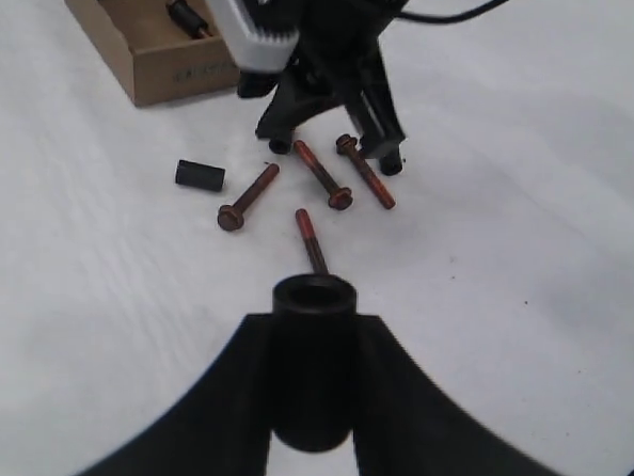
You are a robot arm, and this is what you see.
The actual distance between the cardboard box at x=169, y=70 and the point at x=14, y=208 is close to 15 centimeters.
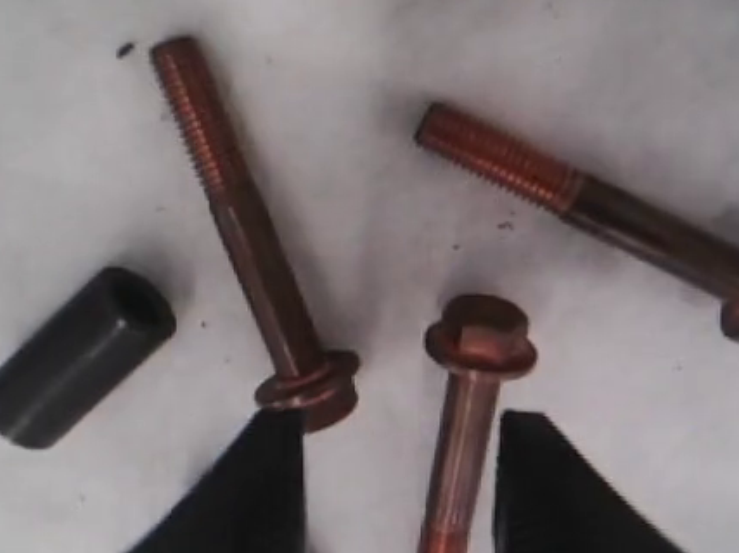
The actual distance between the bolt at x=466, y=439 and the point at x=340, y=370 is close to 3 centimeters.
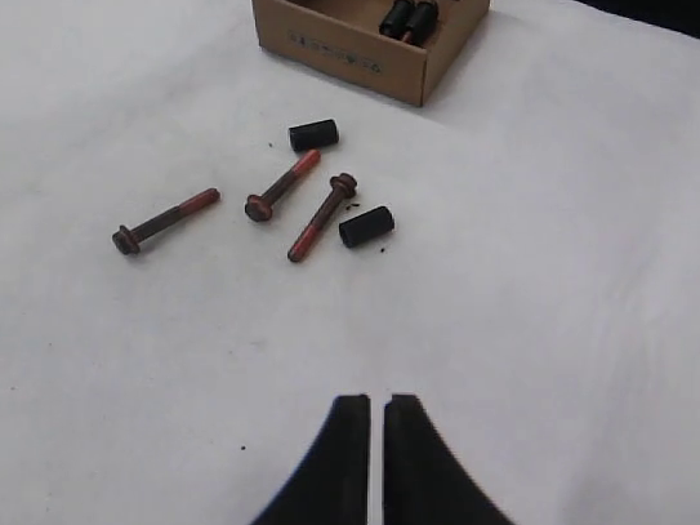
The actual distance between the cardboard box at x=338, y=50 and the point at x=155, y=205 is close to 19 centimeters.
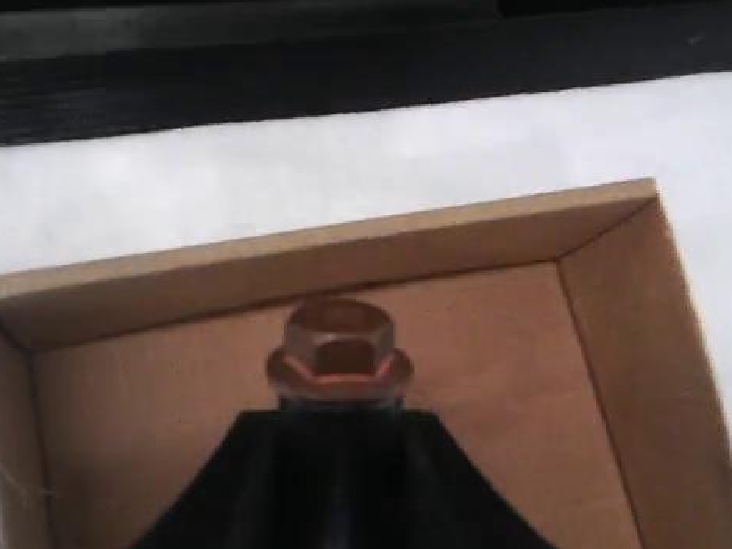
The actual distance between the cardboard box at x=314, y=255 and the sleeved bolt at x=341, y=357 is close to 6 centimeters.
